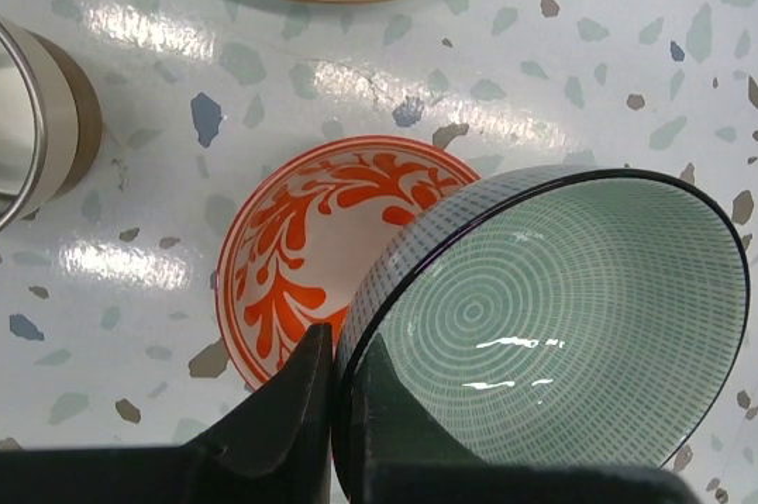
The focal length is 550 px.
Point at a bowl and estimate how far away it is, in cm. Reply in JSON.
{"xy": [305, 240], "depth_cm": 23.5}
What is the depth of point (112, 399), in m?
0.250
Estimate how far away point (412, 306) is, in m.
0.164
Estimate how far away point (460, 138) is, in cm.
25.7
